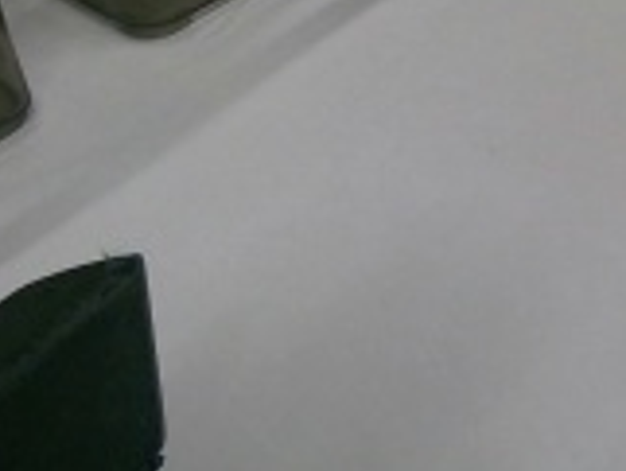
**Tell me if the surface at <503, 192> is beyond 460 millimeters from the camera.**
no

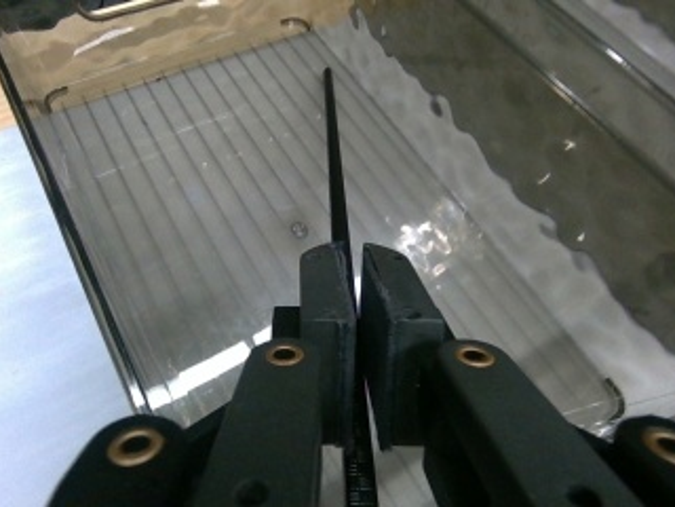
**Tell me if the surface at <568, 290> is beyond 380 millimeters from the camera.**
no

